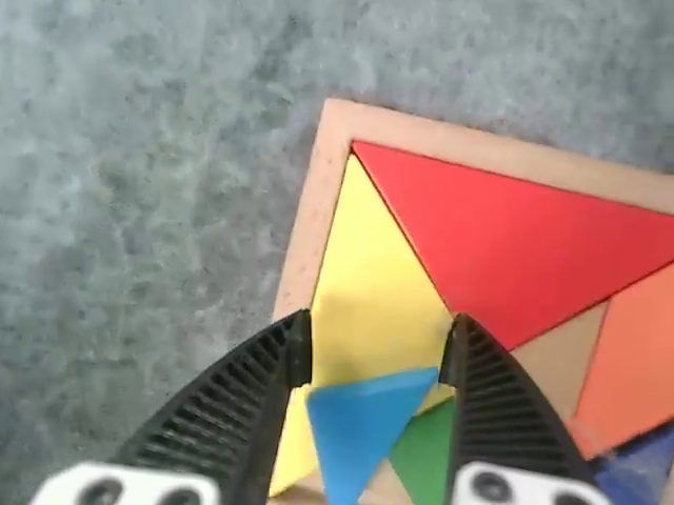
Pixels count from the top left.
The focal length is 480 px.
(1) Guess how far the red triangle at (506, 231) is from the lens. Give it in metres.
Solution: 0.127
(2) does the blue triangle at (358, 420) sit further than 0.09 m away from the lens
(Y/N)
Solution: Y
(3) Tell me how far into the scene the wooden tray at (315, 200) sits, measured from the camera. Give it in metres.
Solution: 0.131
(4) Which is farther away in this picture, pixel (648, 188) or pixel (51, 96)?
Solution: pixel (51, 96)
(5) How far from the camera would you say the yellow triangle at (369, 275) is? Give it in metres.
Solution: 0.130
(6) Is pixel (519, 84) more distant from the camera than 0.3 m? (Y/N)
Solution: N
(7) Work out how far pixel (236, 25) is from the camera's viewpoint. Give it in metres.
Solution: 0.141
